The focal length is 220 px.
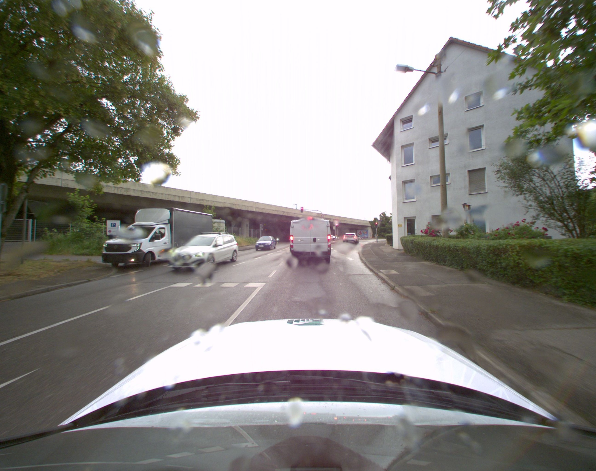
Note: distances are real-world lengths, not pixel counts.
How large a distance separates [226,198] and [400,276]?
111 feet

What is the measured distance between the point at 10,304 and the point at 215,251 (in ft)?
19.9

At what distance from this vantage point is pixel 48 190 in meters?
23.6

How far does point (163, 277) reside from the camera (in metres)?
8.37

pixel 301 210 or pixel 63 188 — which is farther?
pixel 301 210

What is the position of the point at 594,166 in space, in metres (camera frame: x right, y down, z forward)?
(10.09, -2.29, 7.70)

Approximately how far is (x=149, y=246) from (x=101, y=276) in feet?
9.71

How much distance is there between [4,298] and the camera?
19.0 ft

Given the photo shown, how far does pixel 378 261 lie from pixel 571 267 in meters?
6.93

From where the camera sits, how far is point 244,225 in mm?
42919

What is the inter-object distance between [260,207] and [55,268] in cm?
3252

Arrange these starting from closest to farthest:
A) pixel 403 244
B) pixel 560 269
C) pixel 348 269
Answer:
pixel 560 269 → pixel 348 269 → pixel 403 244

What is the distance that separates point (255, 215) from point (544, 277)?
137 ft

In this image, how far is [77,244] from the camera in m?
17.1

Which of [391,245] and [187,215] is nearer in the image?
[187,215]

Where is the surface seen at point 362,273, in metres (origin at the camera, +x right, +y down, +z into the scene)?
(2.21, 1.41, 8.15)

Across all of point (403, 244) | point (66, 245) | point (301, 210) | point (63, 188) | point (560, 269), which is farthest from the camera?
point (301, 210)

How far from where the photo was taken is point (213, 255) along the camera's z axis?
1049cm

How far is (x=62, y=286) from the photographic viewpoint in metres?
7.06

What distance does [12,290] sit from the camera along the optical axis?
6.22 metres

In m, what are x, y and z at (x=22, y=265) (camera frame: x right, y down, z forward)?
(-11.16, 1.24, 8.91)

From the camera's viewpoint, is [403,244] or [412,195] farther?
[412,195]

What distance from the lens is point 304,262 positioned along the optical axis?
1152cm
